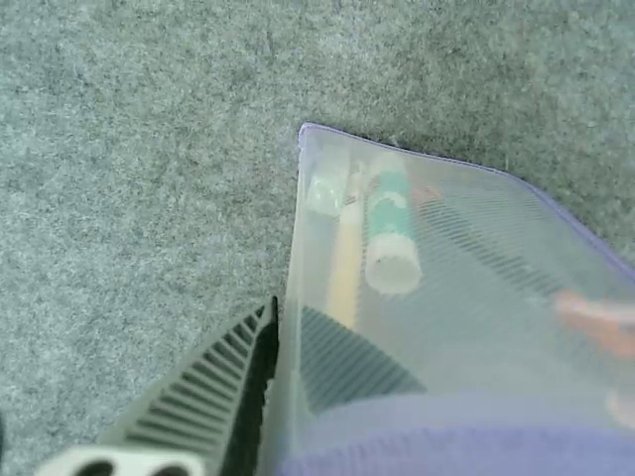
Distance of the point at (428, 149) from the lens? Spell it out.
Twenty-five centimetres
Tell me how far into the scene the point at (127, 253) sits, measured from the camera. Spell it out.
Twenty-four centimetres
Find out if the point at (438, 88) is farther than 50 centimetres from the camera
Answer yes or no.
No
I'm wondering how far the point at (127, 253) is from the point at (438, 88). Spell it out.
Nineteen centimetres
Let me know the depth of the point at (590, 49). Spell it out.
Twenty-six centimetres
